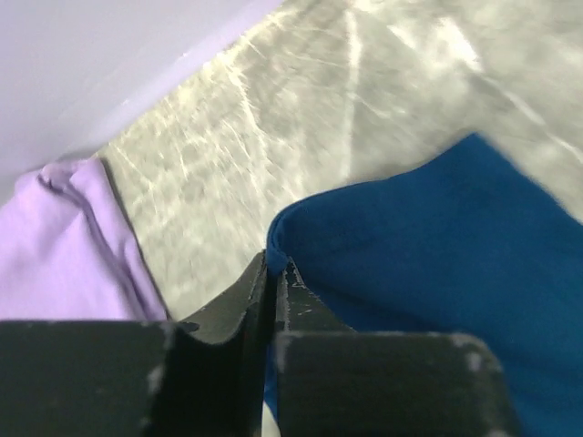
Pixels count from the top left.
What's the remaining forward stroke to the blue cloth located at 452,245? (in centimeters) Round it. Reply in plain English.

The along-axis distance from the fingertips to the blue cloth located at 452,245 works out to 2 centimeters.

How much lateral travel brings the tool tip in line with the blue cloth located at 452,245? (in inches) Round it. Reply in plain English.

Seen from the wrist camera, the blue cloth located at 452,245 is offset from the fingertips by 3 inches to the right.

